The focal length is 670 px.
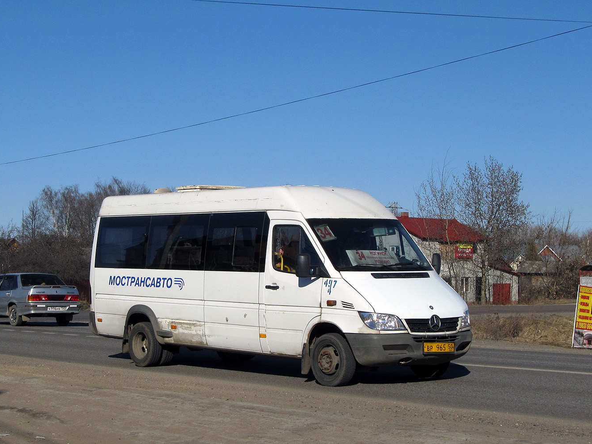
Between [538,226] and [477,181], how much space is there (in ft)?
36.3

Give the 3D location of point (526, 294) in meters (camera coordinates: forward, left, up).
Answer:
(56.78, -19.37, -6.10)

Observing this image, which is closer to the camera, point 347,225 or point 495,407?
point 495,407

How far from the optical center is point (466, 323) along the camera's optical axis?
8925 millimetres

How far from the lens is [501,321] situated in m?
20.4

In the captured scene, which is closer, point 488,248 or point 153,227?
point 153,227

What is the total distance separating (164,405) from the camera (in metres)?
7.50

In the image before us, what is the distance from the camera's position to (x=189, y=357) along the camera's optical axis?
12873 mm

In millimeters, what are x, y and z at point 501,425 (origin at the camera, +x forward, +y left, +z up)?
(6608, -2011, -1992)

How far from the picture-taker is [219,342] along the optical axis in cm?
1018

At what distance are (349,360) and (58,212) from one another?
246ft

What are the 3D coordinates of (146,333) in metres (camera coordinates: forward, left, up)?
(11.19, 2.48, -1.85)

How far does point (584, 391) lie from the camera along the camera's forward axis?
8.65 m

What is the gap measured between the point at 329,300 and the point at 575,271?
2073 inches

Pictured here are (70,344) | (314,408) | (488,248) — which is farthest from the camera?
(488,248)

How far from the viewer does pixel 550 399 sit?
26.6 ft

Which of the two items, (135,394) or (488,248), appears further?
(488,248)

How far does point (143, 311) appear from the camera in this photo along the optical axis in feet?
36.7

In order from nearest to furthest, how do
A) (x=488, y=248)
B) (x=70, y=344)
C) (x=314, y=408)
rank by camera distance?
(x=314, y=408) → (x=70, y=344) → (x=488, y=248)

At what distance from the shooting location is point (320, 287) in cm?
892

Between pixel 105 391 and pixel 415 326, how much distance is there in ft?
13.1

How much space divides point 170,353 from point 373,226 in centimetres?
427

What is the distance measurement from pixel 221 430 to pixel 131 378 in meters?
3.94
